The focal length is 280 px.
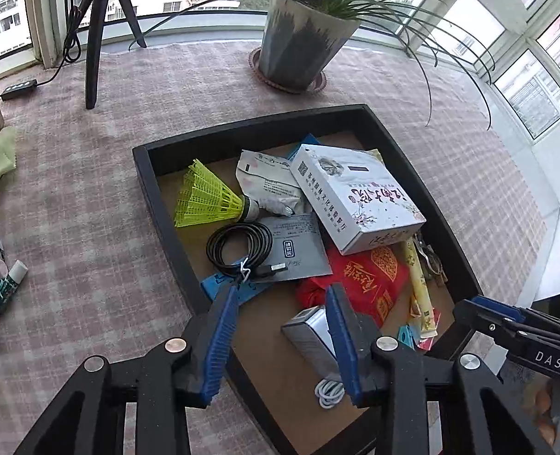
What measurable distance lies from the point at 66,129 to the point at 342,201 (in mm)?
313

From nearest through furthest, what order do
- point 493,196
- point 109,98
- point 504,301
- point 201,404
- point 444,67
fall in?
point 201,404, point 109,98, point 504,301, point 493,196, point 444,67

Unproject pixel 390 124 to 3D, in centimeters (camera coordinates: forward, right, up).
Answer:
(44.1, 19.2, 17.7)

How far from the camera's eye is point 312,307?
9.10 inches

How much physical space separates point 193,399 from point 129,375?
2.1 cm

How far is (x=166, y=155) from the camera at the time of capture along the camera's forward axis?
24.6 centimetres

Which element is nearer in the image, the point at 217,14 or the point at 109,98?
the point at 109,98

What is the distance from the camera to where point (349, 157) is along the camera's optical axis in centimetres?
30.3

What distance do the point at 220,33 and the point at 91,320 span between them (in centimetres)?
46.7

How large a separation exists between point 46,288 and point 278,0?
15.78 inches

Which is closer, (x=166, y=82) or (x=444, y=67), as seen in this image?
(x=166, y=82)

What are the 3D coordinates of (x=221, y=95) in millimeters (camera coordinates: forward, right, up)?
(339, -78, 173)

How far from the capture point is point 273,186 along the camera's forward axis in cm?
27.7

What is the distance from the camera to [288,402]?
0.727ft

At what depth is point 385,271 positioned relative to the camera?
0.261 meters

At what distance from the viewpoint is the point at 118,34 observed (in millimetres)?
312

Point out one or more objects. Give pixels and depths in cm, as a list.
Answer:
- yellow shuttlecock (205, 198): 23.9 cm
- grey packet (301, 250): 26.1 cm
- black tray (149, 198): 21.0 cm
- checked tabletop (80, 226): 21.3 cm

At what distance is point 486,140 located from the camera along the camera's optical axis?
602 millimetres
